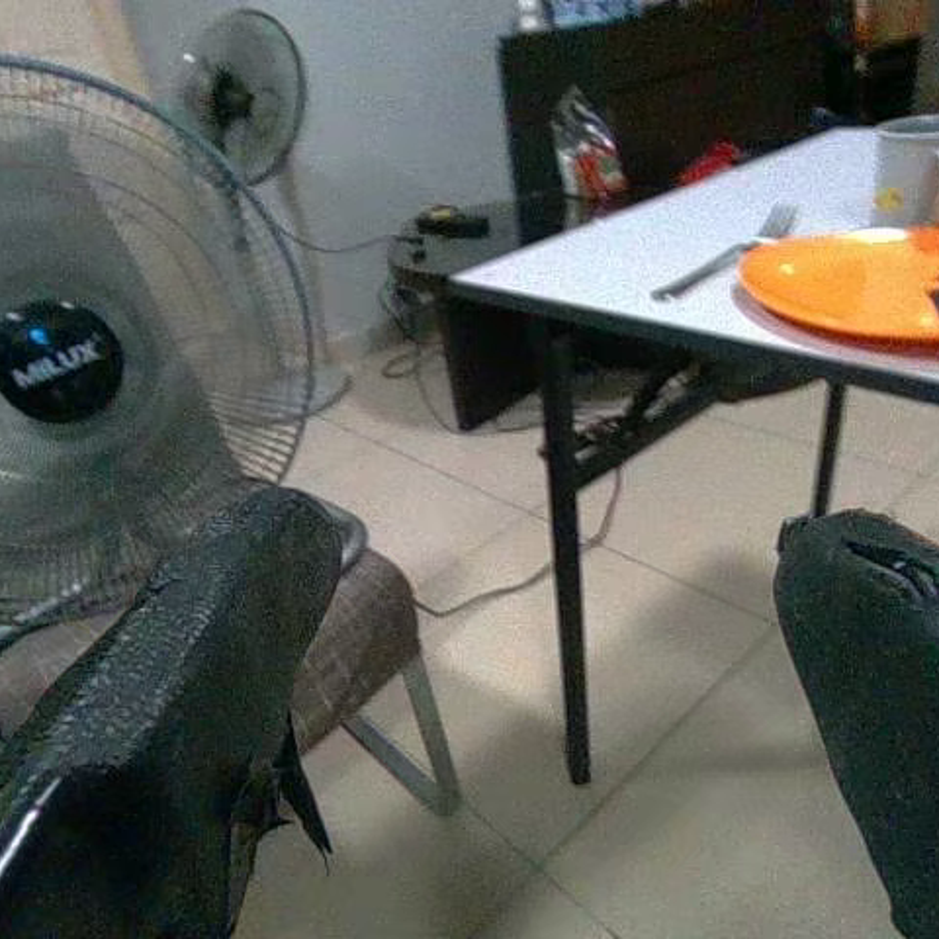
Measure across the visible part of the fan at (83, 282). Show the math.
Physical size ≈ 45.4 cm
Opposite edges: (83, 75), (83, 611)
Size in pixels = 611 - 75 = 536 px
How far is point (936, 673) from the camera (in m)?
0.07
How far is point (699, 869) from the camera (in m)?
0.92
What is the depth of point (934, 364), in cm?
45.0
